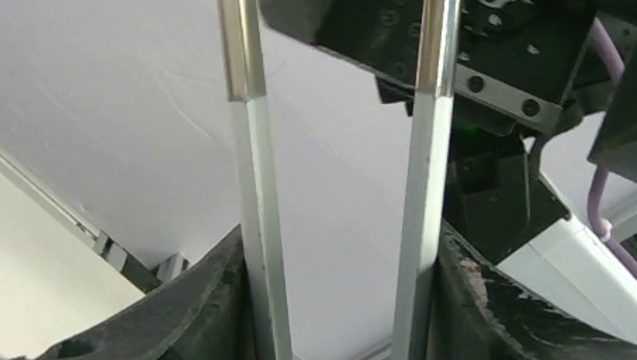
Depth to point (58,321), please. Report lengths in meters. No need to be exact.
0.53 meters
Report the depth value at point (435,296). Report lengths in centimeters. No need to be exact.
11 centimeters
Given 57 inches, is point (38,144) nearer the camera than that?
yes
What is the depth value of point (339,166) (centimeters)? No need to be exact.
69 centimeters
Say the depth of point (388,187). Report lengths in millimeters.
712 millimeters
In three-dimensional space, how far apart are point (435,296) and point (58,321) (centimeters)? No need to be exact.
49 centimeters
